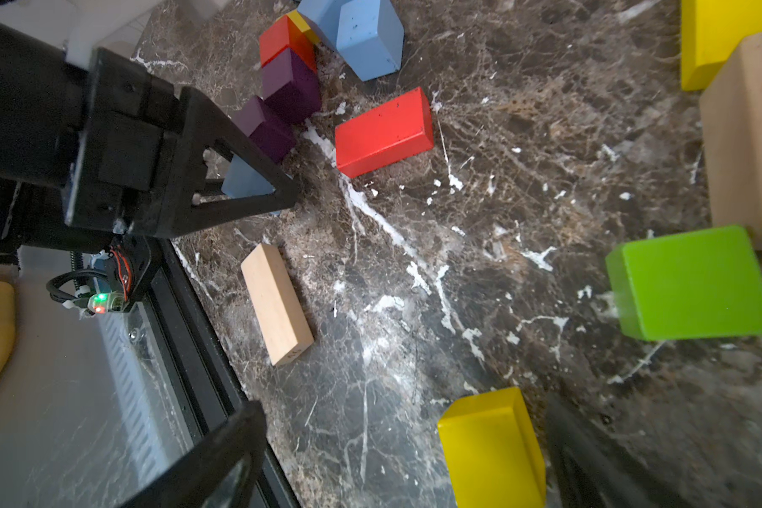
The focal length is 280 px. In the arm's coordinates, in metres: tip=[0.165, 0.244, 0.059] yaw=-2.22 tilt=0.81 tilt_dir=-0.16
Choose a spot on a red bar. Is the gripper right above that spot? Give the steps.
Red bar: at (382, 131)
Going straight down, the gripper lands at: (451, 385)
Offset right in the picture ≈ -0.032 m
Offset up in the picture ≈ 0.129 m
Picture right, in the arm's axes = (cos(yaw), sin(yaw)) = (cos(-2.22), sin(-2.22)) = (-0.605, -0.797)
Picture up, in the arm's axes = (-sin(yaw), cos(yaw)) = (0.797, -0.605)
Move = offset right × picture right + offset up × picture up = -0.032 × (-0.605, -0.797) + 0.129 × (0.797, -0.605) = (0.122, -0.053) m
Goal = tip + move = (0.165, 0.244) + (0.122, -0.053) = (0.287, 0.191) m
Distance to move = √(0.122² + (-0.053)²) = 0.133 m
Lined up (within 0.02 m)? 0.133 ≥ 0.02, so no
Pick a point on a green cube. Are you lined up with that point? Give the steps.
Green cube: at (689, 281)
Going straight down, the gripper lands at: (451, 385)
Offset right in the picture ≈ 0.085 m
Offset up in the picture ≈ 0.040 m
Picture right, in the arm's axes = (cos(yaw), sin(yaw)) = (cos(-2.22), sin(-2.22)) = (-0.605, -0.797)
Picture up, in the arm's axes = (-sin(yaw), cos(yaw)) = (0.797, -0.605)
Move = offset right × picture right + offset up × picture up = 0.085 × (-0.605, -0.797) + 0.040 × (0.797, -0.605) = (-0.020, -0.092) m
Goal = tip + move = (0.165, 0.244) + (-0.020, -0.092) = (0.145, 0.152) m
Distance to move = √((-0.020)² + (-0.092)²) = 0.094 m
Lined up (within 0.02 m)? 0.094 ≥ 0.02, so no
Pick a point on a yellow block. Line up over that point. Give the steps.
Yellow block: at (492, 448)
Going straight down, the gripper lands at: (451, 385)
Offset right in the picture ≈ 0.025 m
Offset up in the picture ≈ -0.013 m
Picture right, in the arm's axes = (cos(yaw), sin(yaw)) = (cos(-2.22), sin(-2.22)) = (-0.605, -0.797)
Picture up, in the arm's axes = (-sin(yaw), cos(yaw)) = (0.797, -0.605)
Move = offset right × picture right + offset up × picture up = 0.025 × (-0.605, -0.797) + (-0.013) × (0.797, -0.605) = (-0.025, -0.012) m
Goal = tip + move = (0.165, 0.244) + (-0.025, -0.012) = (0.140, 0.232) m
Distance to move = √((-0.025)² + (-0.012)²) = 0.028 m
Lined up before the move (within 0.02 m)? 0.028 ≥ 0.02, so no
